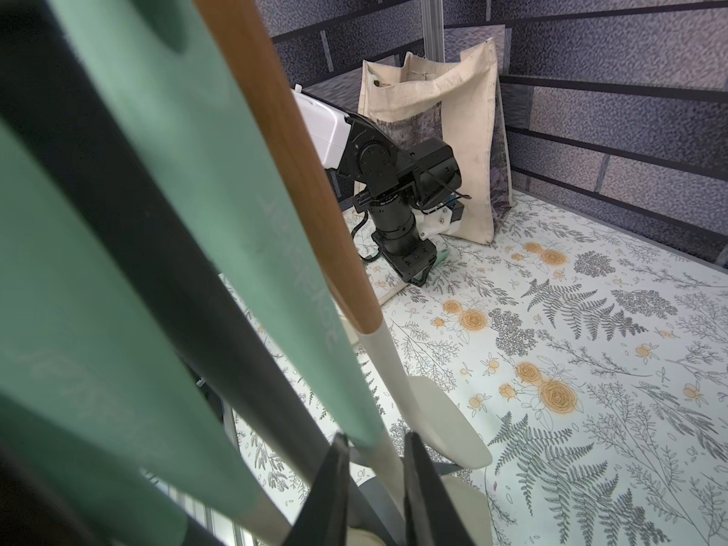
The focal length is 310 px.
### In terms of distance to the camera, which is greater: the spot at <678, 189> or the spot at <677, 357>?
the spot at <678, 189>

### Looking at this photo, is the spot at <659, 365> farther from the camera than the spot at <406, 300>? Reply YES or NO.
NO

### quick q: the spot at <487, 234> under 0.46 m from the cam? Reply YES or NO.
NO

